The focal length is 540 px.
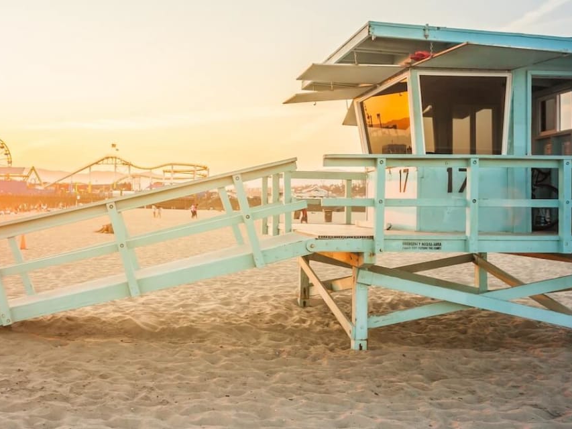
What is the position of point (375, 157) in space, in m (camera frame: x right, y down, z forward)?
(0.83, -0.54, 5.41)

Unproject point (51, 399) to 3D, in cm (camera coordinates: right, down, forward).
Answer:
(-183, 146, 399)

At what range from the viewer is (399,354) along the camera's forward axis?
5.76 meters

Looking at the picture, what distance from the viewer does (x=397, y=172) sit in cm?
734

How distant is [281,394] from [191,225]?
1898 millimetres

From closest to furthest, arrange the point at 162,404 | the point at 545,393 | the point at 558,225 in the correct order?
the point at 162,404, the point at 545,393, the point at 558,225

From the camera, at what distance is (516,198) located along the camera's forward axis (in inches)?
272

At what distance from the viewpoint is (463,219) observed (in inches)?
264

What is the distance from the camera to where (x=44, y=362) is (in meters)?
4.87

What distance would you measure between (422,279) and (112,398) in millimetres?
3995

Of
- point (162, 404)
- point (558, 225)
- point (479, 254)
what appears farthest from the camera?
point (479, 254)

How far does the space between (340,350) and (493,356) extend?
1.53 metres

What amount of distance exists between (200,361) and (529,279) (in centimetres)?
948

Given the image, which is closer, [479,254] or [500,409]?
[500,409]

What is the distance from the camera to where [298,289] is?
9853 mm

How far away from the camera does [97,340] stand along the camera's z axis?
586 centimetres

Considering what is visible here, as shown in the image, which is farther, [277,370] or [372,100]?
[372,100]

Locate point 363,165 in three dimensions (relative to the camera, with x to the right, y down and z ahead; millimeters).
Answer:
(748, -493, 5609)

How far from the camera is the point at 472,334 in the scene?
7.26m

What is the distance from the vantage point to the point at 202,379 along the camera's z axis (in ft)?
15.6

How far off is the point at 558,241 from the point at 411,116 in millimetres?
2063

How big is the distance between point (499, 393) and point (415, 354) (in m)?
1.07
